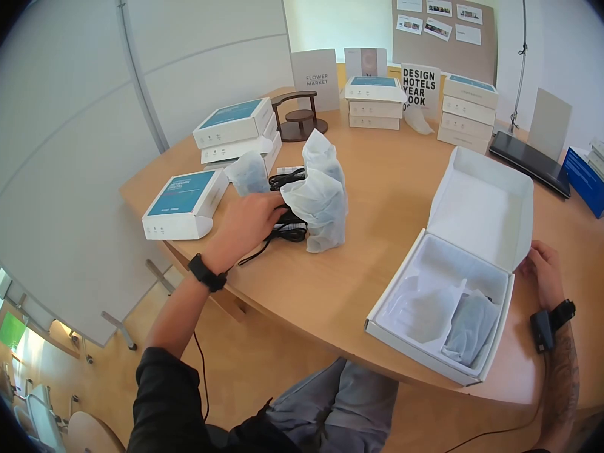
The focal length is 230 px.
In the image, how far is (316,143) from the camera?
0.399m

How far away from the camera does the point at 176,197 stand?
1.612 ft

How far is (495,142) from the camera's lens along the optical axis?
558 mm

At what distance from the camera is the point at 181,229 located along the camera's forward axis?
17.45 inches

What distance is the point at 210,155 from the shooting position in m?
0.538

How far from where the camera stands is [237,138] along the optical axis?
1.672 feet

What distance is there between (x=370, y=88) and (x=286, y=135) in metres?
0.332

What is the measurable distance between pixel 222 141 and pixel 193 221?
22.0 cm

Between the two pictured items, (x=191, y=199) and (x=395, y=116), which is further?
(x=395, y=116)

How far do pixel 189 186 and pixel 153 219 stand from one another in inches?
4.76

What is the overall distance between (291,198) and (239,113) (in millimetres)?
357

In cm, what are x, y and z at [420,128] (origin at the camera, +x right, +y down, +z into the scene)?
(38.3, -31.7, 63.3)

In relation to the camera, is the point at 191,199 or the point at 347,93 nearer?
the point at 191,199

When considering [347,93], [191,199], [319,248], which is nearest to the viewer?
[319,248]

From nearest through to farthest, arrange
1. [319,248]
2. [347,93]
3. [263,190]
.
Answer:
[319,248] → [263,190] → [347,93]

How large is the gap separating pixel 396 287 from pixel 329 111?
803mm

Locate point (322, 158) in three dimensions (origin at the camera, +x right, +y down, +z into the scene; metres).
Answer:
(0.037, -0.122, 0.400)

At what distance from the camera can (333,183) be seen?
1.038 feet

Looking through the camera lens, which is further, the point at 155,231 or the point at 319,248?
the point at 155,231

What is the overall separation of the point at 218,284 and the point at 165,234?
0.792ft

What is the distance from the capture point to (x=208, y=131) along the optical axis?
1.654 ft

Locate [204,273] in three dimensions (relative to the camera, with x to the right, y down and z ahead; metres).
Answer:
(-0.133, 0.064, 0.291)

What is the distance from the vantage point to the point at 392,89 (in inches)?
22.19
